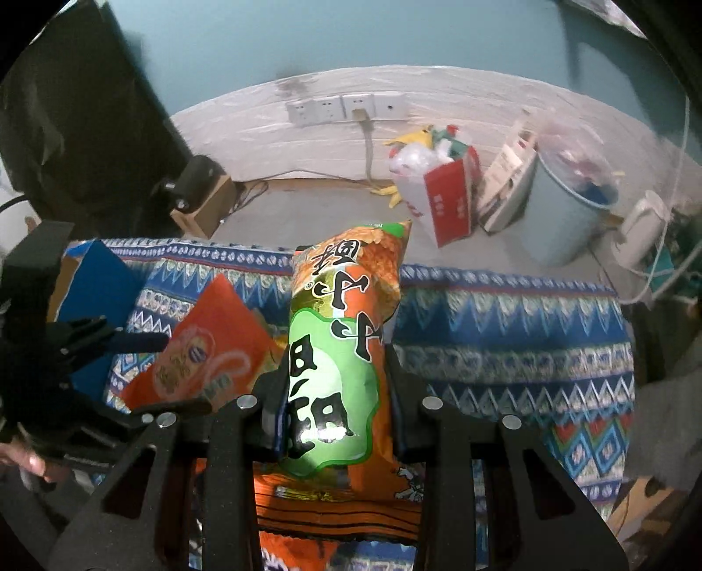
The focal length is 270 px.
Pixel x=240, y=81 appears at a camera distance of 60 cm.
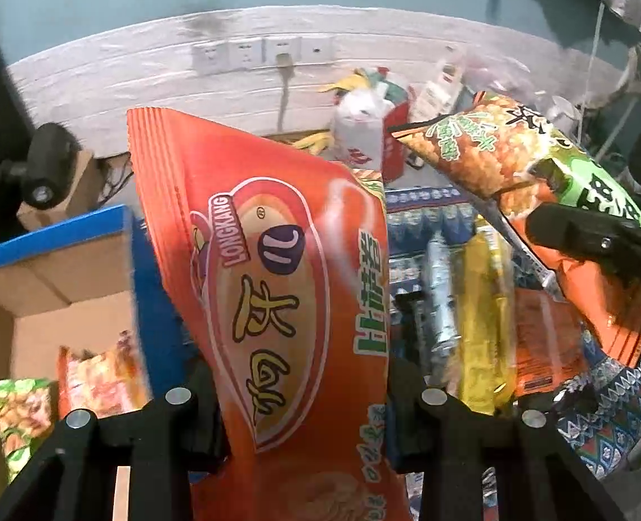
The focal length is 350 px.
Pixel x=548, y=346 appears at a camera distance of 27 cm.
